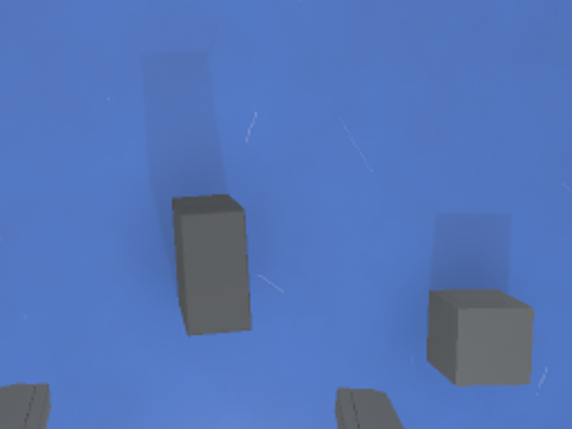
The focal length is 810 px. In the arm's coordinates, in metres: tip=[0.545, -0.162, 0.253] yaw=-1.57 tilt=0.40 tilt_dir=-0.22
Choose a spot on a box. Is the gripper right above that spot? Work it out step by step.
Box: pixel (211, 264)
Going straight down, the gripper lands at: (143, 181)
Error right in the image ≈ 0.033 m
Error up in the image ≈ -0.035 m
Image right, in the arm's axes = (cos(yaw), sin(yaw)) = (cos(-1.57), sin(-1.57)) = (0.001, -1.000)
Image up, in the arm's axes = (-sin(yaw), cos(yaw)) = (1.000, 0.001)
Move = error right * image right + error up * image up = 0.033 * (0.001, -1.000) + (-0.035) * (1.000, 0.001) = (-0.035, -0.033) m
Goal = tip + move = (0.545, -0.162) + (-0.035, -0.033) = (0.510, -0.195) m
Distance to move = sqrt((-0.035)^2 + (-0.033)^2) = 0.048 m
Lined up (within 0.02 m)? 0.048 >= 0.02, so no
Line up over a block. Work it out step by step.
Block: pixel (479, 338)
Going straight down, the gripper lands at: (143, 181)
Error right in the image ≈ 0.186 m
Error up in the image ≈ -0.083 m
Image right, in the arm's axes = (cos(yaw), sin(yaw)) = (cos(-1.57), sin(-1.57)) = (0.001, -1.000)
Image up, in the arm's axes = (-sin(yaw), cos(yaw)) = (1.000, 0.001)
Move = error right * image right + error up * image up = 0.186 * (0.001, -1.000) + (-0.083) * (1.000, 0.001) = (-0.083, -0.186) m
Goal = tip + move = (0.545, -0.162) + (-0.083, -0.186) = (0.462, -0.348) m
Distance to move = sqrt((-0.083)^2 + (-0.186)^2) = 0.204 m
Already lined up (within 0.02 m)? 0.204 >= 0.02, so no
